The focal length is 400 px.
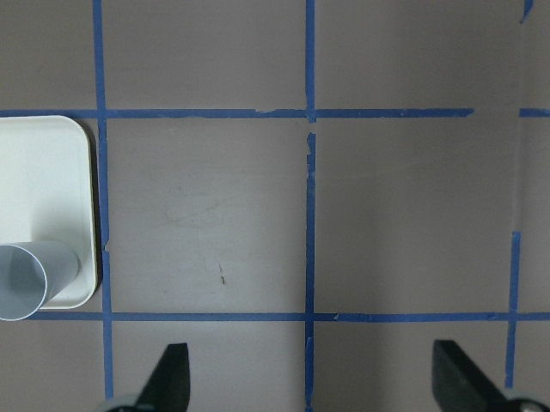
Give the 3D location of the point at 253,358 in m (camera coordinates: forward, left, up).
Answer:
(0.482, 0.028, -0.182)

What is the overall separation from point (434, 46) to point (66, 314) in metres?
0.53

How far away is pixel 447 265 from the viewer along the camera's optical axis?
0.47 m

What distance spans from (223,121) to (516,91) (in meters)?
0.34

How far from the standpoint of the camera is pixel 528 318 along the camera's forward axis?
474mm

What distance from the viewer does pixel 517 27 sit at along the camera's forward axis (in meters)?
0.45

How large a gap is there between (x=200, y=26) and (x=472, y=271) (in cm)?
42.4

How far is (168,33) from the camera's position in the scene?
0.45m

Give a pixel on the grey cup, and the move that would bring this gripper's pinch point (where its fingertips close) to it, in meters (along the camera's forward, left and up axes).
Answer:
[30, 278], offset (0.297, 0.297, -0.024)

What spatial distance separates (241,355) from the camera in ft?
1.58

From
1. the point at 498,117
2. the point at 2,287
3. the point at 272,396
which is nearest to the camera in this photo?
the point at 2,287

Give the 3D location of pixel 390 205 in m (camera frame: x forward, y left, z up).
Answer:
(0.465, -0.132, 0.002)

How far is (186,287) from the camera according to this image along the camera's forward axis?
1.558ft

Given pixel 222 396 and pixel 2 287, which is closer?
pixel 2 287

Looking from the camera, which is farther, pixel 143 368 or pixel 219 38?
pixel 143 368

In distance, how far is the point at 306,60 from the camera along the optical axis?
452 mm

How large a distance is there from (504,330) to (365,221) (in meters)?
0.21

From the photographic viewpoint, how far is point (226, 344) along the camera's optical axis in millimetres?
480
